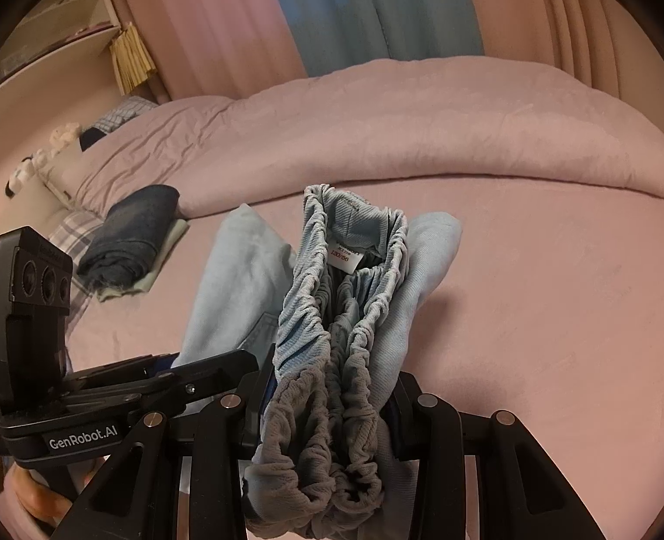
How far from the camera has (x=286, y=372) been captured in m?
0.083

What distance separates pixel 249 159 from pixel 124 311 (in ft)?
1.138

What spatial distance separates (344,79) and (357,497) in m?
0.885

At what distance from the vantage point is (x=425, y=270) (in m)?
0.102

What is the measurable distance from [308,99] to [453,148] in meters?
0.526

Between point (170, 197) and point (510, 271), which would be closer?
point (510, 271)

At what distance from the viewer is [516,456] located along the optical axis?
4.5 cm

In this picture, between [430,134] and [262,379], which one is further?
[430,134]

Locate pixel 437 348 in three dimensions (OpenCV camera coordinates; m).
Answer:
(0.081, 0.059, 0.187)

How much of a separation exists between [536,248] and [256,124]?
2.369 feet

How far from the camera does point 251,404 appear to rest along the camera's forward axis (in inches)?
2.89

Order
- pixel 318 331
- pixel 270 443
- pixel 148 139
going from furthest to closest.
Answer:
pixel 148 139
pixel 318 331
pixel 270 443

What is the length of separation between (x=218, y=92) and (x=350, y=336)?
50.72 inches

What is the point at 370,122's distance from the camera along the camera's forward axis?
338 mm

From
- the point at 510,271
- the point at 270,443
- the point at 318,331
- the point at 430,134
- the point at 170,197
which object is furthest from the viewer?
the point at 170,197

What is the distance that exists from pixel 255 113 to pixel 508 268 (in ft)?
2.720

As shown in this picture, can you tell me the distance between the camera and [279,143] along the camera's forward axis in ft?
1.303

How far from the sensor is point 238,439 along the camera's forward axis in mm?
63

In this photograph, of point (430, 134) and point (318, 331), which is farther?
point (430, 134)

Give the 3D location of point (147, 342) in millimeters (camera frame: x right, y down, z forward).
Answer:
(-252, 95, 294)

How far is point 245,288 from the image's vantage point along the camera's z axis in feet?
0.518

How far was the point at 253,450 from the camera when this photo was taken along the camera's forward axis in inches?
2.39

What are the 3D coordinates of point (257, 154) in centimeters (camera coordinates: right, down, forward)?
(-12.1, -19.1, 40.3)
